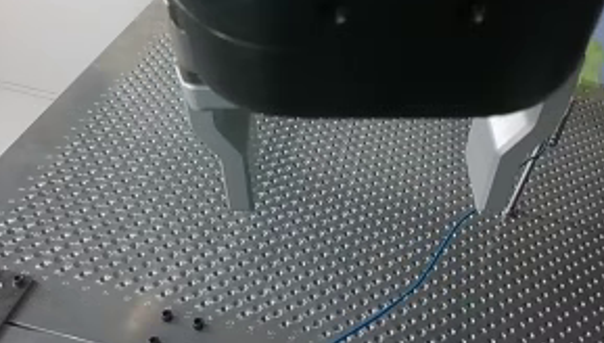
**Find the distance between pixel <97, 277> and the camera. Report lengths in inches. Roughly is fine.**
Maybe 24 inches.

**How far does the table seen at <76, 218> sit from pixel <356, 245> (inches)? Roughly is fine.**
Looks like 12 inches.

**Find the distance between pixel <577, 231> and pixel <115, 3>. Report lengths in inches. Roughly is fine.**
53 inches

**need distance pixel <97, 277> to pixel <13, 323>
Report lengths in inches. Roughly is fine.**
About 3 inches.

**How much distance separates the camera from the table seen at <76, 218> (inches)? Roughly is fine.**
27 inches.

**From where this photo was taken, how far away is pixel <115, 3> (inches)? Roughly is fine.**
Roughly 67 inches from the viewpoint.

